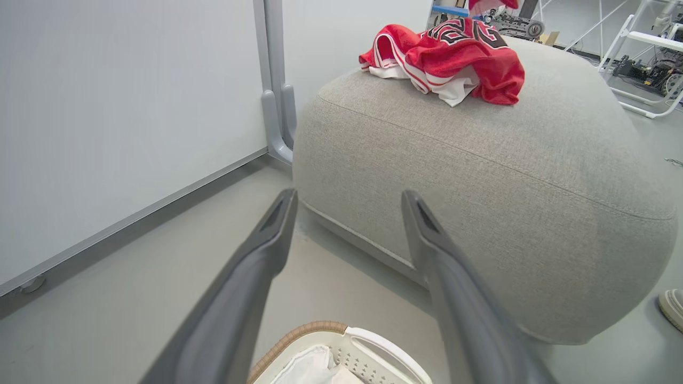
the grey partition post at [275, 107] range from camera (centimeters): 65.6
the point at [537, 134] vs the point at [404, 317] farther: point at [404, 317]
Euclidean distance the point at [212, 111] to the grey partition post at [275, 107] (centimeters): 15.9
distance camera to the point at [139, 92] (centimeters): 41.7
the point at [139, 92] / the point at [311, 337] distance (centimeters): 45.6
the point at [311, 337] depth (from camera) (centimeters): 30.5
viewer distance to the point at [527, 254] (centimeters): 29.7
